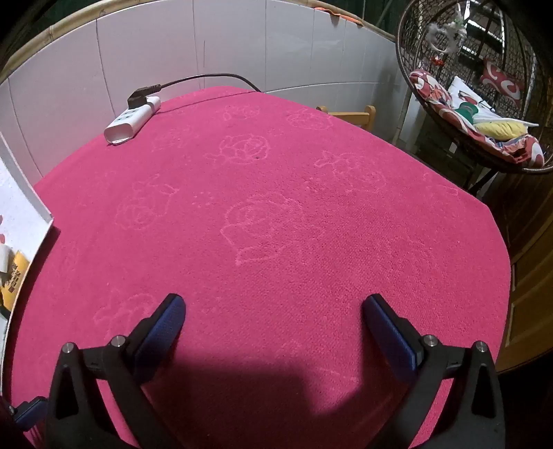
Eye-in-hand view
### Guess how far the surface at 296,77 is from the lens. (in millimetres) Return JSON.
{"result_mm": 518}

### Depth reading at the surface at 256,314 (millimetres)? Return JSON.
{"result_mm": 114}

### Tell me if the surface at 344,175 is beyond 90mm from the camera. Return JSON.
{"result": true}

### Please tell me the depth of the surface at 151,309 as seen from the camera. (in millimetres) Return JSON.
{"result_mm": 110}

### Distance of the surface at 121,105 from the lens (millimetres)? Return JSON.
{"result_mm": 271}

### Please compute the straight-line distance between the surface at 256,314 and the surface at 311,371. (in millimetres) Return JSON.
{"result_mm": 45}

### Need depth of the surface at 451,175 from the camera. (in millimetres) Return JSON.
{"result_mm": 1302}

